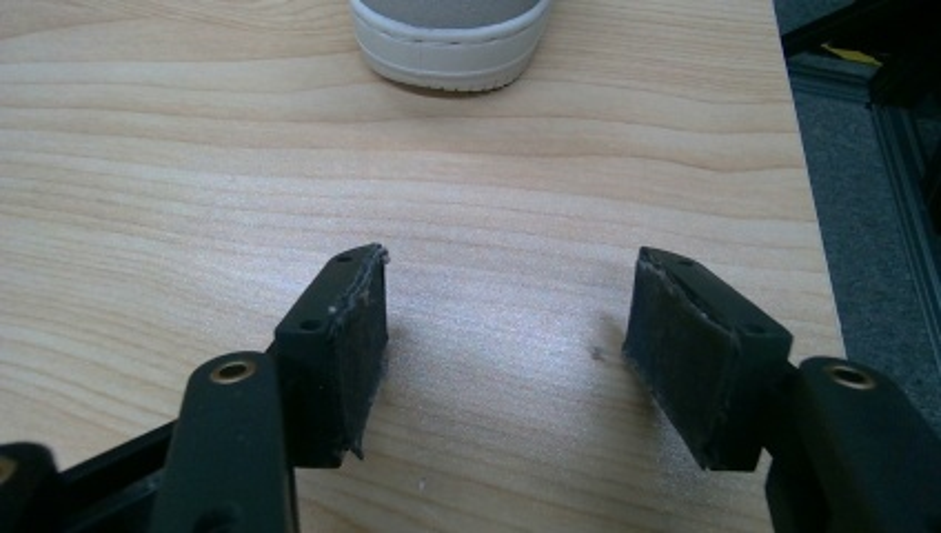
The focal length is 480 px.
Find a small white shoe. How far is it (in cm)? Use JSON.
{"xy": [451, 45], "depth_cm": 13.0}
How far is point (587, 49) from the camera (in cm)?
15.8
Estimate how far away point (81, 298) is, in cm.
11.3
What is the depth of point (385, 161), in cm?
13.4
